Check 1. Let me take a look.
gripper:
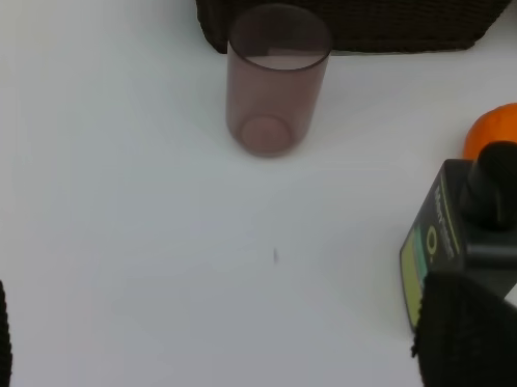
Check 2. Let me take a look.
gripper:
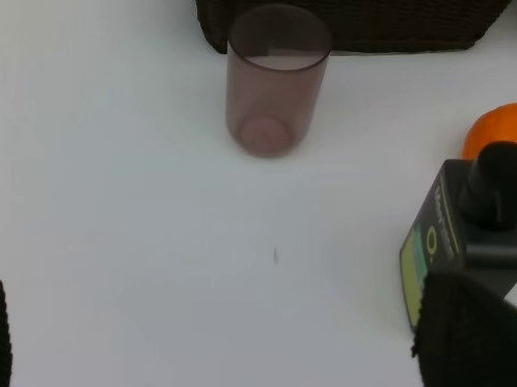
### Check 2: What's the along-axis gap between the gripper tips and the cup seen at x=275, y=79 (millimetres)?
279 millimeters

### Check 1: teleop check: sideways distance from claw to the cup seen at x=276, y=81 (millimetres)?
right 50 millimeters

